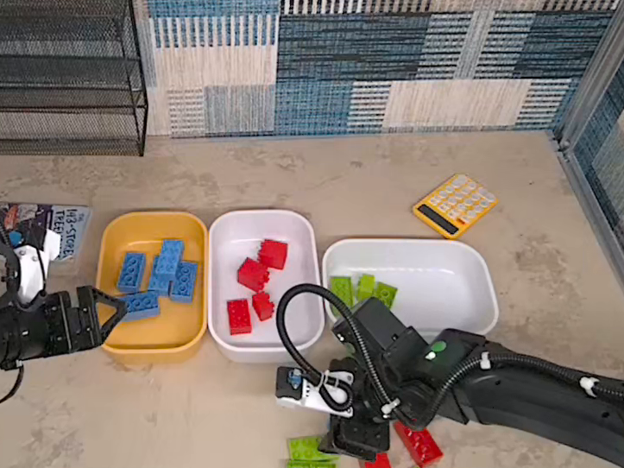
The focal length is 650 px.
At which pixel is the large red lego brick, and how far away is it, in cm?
(255, 275), 101.7 cm
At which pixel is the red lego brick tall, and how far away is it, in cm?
(273, 254), 103.9 cm
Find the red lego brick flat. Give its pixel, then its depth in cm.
(242, 313), 97.5 cm
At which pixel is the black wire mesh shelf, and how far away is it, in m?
(12, 58), 1.120 m
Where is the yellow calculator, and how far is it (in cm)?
(456, 203), 112.6 cm
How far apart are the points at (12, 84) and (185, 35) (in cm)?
32.5
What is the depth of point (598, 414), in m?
0.500
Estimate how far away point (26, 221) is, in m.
1.084
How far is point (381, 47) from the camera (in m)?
1.144
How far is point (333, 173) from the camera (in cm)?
118.6
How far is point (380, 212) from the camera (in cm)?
111.9
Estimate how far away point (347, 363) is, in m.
0.798
